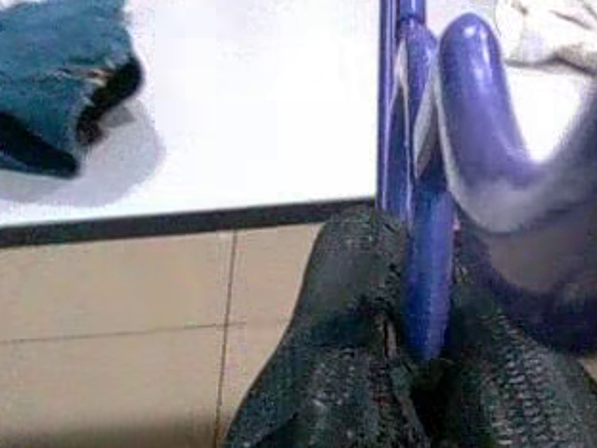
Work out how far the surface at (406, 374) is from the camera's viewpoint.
69 mm

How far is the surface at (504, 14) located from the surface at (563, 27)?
111 mm

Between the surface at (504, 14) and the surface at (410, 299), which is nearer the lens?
the surface at (410, 299)

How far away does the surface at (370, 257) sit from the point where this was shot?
80 mm

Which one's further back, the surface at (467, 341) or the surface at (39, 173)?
the surface at (39, 173)

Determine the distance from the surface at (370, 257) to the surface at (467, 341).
14 mm

